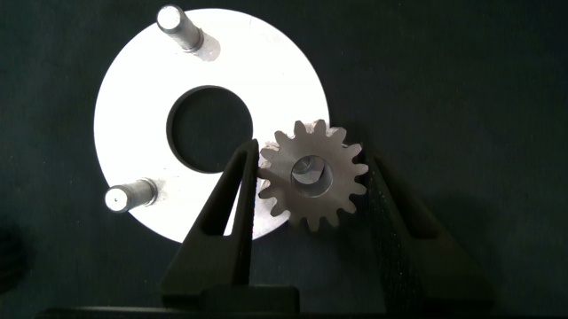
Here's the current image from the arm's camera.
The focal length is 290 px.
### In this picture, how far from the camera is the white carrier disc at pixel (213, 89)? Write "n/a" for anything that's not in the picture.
Close to 0.168m.

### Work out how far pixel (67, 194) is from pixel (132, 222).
It comes to 0.044m.

